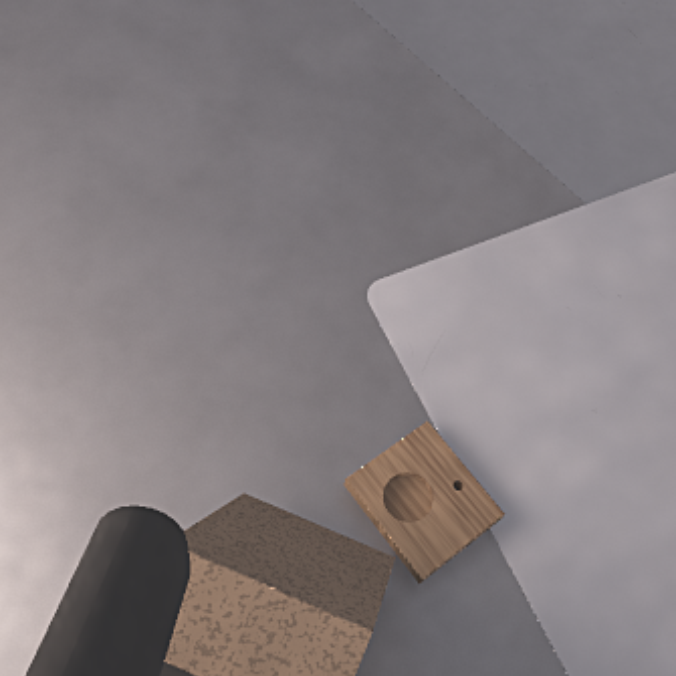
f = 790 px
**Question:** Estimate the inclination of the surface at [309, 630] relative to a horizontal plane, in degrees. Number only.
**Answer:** 29

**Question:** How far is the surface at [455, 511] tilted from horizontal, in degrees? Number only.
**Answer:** 0

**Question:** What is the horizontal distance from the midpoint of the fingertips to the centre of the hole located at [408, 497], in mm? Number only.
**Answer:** 95

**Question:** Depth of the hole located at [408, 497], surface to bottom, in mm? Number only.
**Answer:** 6

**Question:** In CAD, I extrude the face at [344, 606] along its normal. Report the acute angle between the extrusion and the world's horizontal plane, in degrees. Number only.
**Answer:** 29

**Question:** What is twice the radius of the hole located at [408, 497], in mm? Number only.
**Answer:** 26

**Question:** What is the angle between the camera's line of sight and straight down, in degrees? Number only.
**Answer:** 28

